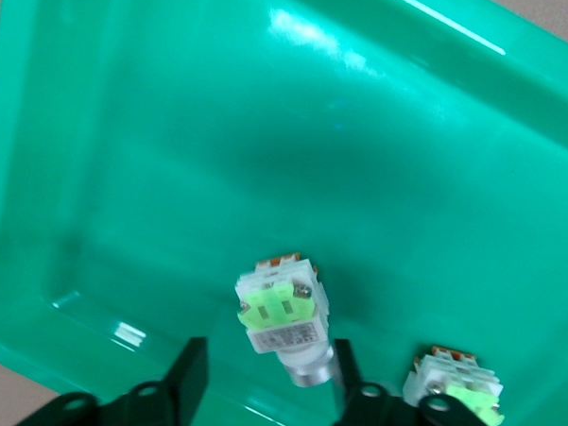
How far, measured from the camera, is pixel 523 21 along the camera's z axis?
11.8 centimetres

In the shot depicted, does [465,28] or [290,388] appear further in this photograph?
[290,388]

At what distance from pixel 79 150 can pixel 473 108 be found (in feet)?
0.611

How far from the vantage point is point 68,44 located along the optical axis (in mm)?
157

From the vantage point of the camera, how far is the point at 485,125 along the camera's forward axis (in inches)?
6.09

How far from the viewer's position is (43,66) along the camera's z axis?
154mm

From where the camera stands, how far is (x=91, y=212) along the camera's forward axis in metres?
0.200

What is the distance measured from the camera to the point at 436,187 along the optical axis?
0.167m

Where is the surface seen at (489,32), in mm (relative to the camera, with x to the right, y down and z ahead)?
(69, -61, 121)

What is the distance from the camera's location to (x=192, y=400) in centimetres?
13.5

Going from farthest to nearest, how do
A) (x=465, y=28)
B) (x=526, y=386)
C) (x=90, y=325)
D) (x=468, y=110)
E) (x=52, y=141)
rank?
(x=90, y=325), (x=526, y=386), (x=52, y=141), (x=468, y=110), (x=465, y=28)

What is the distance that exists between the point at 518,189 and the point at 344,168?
7.8 cm

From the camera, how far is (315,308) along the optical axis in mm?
171

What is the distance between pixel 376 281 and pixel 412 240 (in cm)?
2.9

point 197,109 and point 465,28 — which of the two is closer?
point 465,28

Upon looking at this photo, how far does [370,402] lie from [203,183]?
0.407ft

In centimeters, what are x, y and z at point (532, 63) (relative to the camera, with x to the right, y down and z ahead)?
(8.5, -5.1, 12.3)
